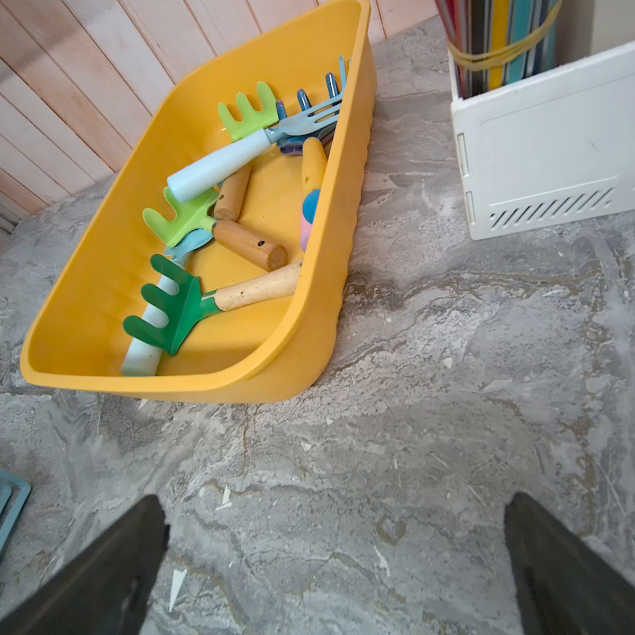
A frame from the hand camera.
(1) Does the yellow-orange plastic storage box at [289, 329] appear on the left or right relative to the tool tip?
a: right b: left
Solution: b: left
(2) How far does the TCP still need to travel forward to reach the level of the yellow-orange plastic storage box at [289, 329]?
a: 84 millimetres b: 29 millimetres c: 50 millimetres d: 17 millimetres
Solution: a: 84 millimetres
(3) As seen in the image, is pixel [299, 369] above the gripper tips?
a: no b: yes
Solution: b: yes
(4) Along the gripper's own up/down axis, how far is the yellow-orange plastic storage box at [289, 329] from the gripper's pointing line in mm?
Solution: 7 millimetres up
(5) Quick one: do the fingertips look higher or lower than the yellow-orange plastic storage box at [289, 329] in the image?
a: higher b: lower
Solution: b: lower
